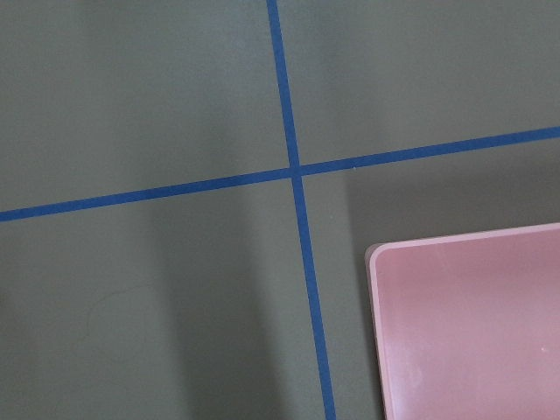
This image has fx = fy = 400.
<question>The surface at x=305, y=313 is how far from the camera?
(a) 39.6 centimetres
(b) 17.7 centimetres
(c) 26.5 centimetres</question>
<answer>a</answer>
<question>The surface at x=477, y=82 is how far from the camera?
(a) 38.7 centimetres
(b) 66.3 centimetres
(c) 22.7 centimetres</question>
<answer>a</answer>
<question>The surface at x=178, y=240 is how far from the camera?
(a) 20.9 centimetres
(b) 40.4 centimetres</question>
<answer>b</answer>
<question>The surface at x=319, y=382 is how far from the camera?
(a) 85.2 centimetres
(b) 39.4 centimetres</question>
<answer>b</answer>
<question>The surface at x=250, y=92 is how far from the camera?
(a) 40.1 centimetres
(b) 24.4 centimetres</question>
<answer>a</answer>
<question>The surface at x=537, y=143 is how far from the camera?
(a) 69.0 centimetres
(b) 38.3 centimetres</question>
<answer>b</answer>
